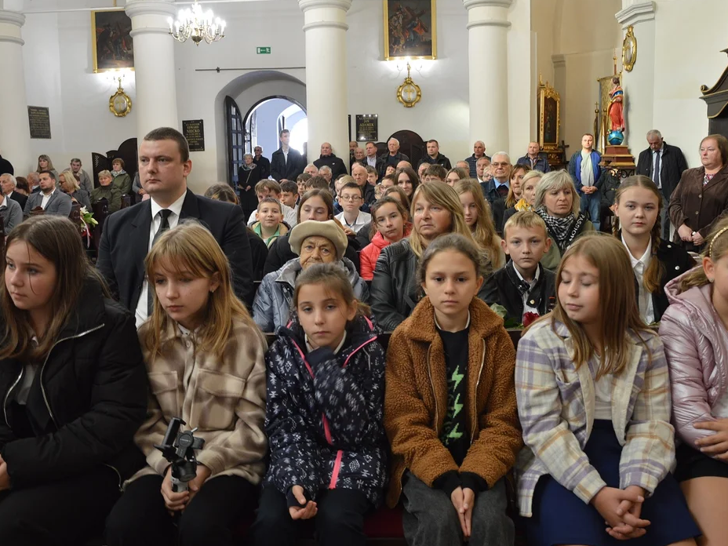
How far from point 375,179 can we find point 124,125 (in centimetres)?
953

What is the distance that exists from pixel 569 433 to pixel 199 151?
15.9 meters

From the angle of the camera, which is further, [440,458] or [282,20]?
[282,20]

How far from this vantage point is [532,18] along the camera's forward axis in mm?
16727

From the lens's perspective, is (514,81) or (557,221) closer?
(557,221)

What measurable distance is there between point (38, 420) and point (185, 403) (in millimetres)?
470

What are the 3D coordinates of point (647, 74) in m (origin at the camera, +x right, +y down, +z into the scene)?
(5.00, -3.50, 13.13)

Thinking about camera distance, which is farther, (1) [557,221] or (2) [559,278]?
(1) [557,221]

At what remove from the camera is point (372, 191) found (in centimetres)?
989

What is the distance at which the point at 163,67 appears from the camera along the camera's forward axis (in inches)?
562

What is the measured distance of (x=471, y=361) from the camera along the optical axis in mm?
2545

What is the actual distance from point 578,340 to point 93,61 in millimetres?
17097

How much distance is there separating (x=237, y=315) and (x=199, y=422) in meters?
0.40

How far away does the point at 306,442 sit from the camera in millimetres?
2471

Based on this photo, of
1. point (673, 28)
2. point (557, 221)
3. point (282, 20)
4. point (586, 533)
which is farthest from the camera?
point (282, 20)

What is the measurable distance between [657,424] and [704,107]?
35.0 ft

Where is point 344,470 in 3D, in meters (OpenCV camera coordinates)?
(-0.06, 0.64, 2.42)

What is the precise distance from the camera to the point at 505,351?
262 cm

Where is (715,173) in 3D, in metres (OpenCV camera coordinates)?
(3.22, -0.91, 6.83)

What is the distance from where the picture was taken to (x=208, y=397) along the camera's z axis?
251 centimetres

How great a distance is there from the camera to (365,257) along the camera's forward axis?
4547 mm

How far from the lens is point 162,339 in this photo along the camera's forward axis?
2.61 m

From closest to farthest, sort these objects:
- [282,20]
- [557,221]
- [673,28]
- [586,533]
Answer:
1. [586,533]
2. [557,221]
3. [673,28]
4. [282,20]
